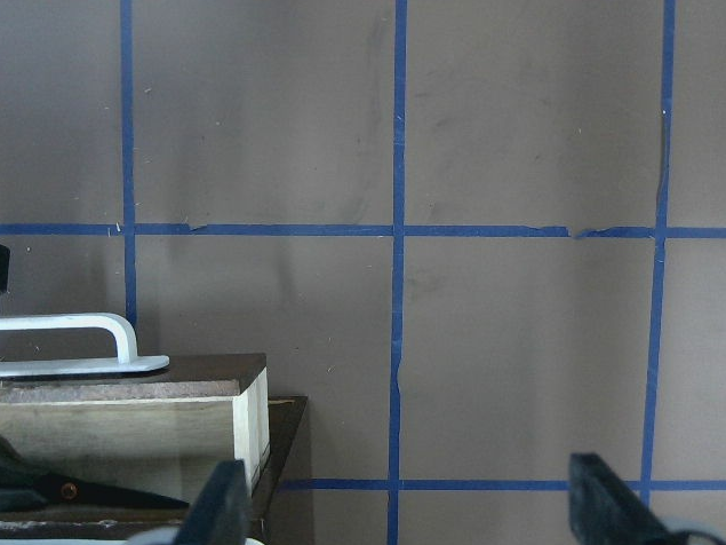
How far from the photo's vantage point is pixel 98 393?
35.2cm

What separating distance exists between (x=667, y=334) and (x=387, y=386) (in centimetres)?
26.3

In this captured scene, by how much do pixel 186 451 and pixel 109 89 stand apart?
0.32 meters

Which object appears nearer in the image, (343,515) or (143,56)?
(143,56)

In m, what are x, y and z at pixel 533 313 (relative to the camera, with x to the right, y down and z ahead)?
(0.156, 0.037, 0.487)

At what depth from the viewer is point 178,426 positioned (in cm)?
36.6

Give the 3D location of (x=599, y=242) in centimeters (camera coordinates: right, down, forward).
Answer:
(21.5, -2.8, 48.2)

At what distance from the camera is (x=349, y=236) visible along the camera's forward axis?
0.48 m

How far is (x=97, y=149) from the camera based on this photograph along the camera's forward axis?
0.48 metres

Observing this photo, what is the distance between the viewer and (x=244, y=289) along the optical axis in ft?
1.59

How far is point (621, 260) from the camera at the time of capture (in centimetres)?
48.3

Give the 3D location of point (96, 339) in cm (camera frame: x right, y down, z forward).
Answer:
(-24.6, 6.2, 49.0)

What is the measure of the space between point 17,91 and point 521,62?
44.9 cm

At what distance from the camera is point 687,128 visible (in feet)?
1.55

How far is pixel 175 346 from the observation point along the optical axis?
0.49 m

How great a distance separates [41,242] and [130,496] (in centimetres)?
25.5

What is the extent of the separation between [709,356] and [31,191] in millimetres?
639

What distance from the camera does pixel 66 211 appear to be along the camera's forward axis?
1.577 ft

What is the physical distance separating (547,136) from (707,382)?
27.4 cm
